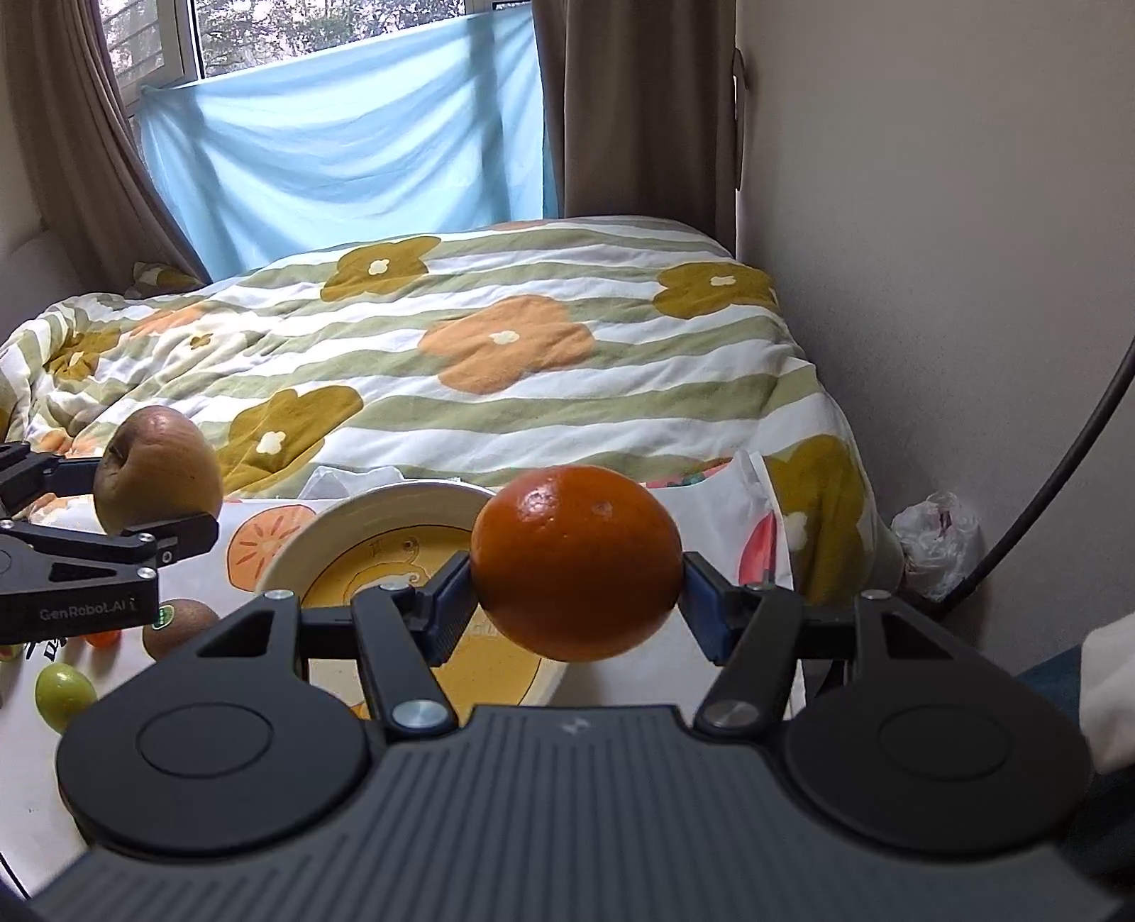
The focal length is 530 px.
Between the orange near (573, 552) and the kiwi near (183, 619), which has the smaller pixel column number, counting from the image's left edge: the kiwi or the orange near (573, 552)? The kiwi.
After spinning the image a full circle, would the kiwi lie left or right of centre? Left.
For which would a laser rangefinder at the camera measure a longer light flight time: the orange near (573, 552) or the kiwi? The kiwi.
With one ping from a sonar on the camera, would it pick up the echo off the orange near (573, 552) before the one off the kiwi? Yes.
